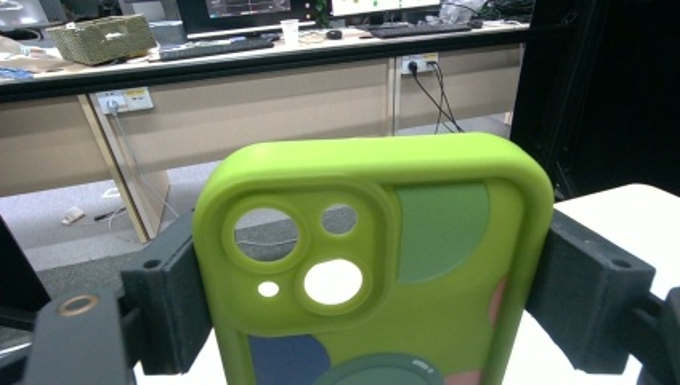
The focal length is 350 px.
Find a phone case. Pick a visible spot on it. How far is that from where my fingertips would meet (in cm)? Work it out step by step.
Where the fingertips would meet: pixel (368, 216), depth ≈ 11.4 cm
Phone case: pixel (385, 305), depth ≈ 8.0 cm
Forward = object depth - fingertip depth = 8.0 - 11.4 = -3.4 cm
Right of the fingertips ≈ 0.1 cm
Down from the fingertips ≈ 1.8 cm
Total distance = √(forward² + right² + down²) = √((-3.4)² + 0.1² + 1.8²) = 3.8 cm
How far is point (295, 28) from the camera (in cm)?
142.9
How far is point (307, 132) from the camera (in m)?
1.586
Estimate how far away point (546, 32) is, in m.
1.110
